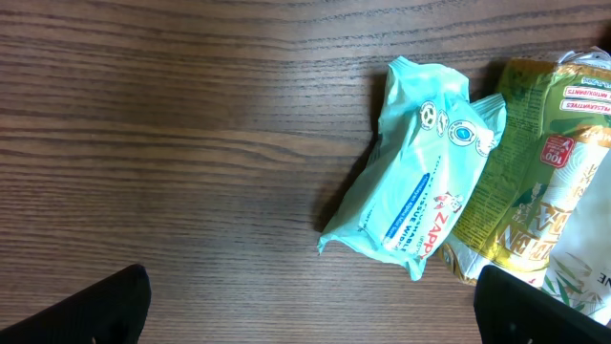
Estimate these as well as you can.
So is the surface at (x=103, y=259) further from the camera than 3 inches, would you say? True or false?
True
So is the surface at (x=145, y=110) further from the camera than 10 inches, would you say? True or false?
False
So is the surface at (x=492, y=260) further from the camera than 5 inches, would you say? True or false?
True
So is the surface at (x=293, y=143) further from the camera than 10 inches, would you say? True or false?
False
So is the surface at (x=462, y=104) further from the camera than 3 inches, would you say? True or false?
True
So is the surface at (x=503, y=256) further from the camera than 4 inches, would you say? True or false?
True
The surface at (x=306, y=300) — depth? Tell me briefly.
The distance between the lens and the surface at (x=306, y=300) is 8.8 inches.
